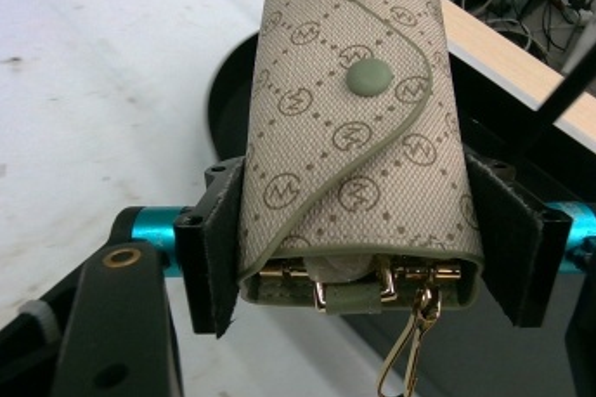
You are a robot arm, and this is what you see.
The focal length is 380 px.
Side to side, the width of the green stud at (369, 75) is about 0.4 in.
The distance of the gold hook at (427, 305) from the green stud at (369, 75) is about 2.3 in.
